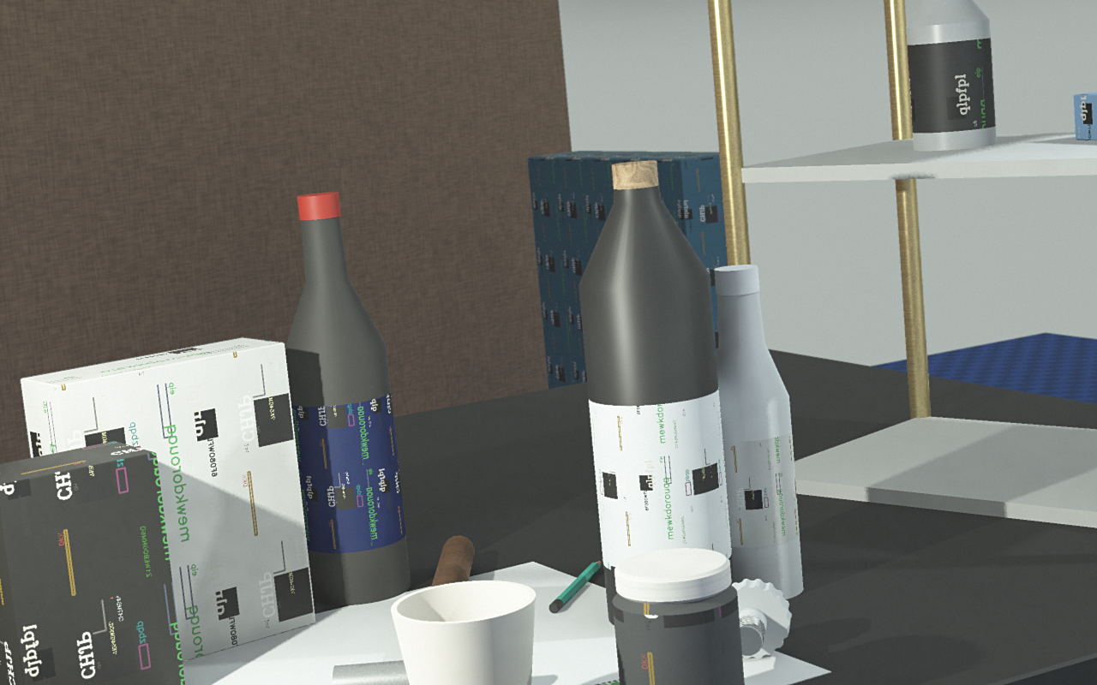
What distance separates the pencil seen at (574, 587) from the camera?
140 cm
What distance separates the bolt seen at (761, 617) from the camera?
121 cm
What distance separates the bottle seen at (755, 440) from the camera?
133 cm
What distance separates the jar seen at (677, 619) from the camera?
108 cm
